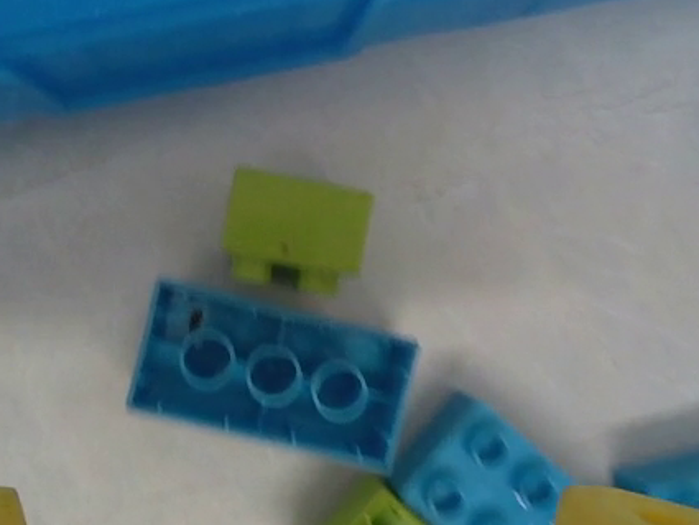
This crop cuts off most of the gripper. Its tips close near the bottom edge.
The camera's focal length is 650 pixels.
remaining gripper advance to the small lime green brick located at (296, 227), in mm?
Approx. 66 millimeters.
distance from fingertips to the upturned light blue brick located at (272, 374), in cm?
Close to 6.3 centimeters.
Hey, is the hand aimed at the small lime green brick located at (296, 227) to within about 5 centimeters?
yes
